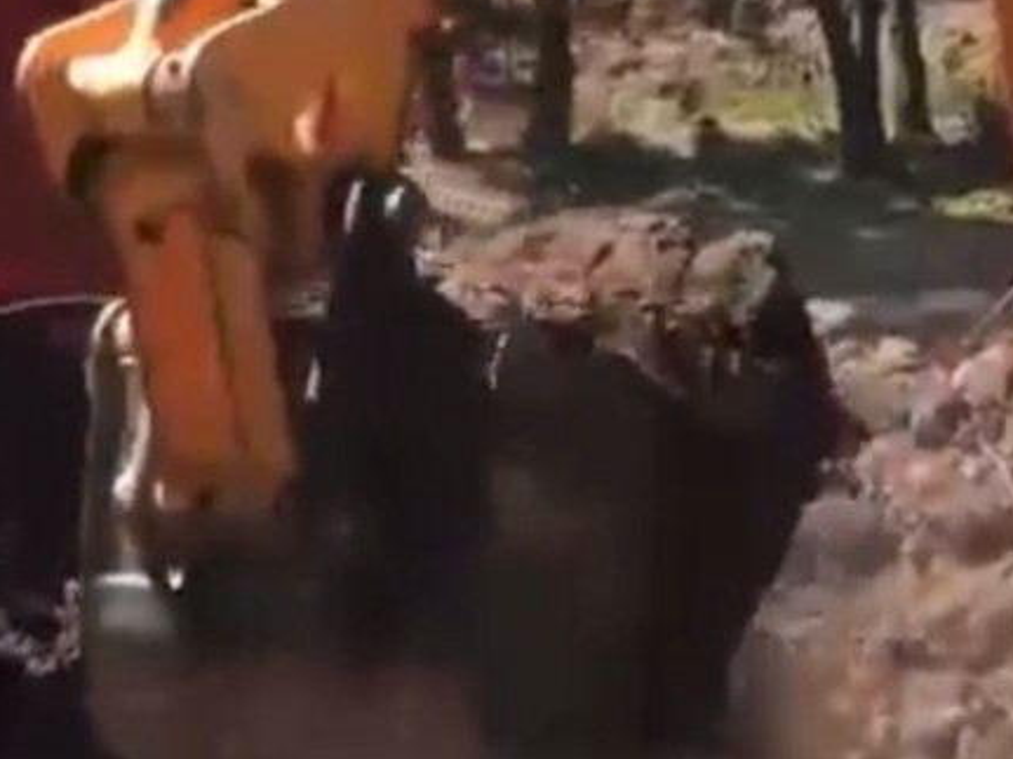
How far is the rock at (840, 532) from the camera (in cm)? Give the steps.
Endpoints: (790, 543), (898, 543)
Actual size ~ 18.6 cm
Apparent size = 898 - 790 = 108 px
Focal length ~ 3540 px
Distance = focal length * actual size / apparent size = 3540 * 18.6 / 108 = 609.7 cm
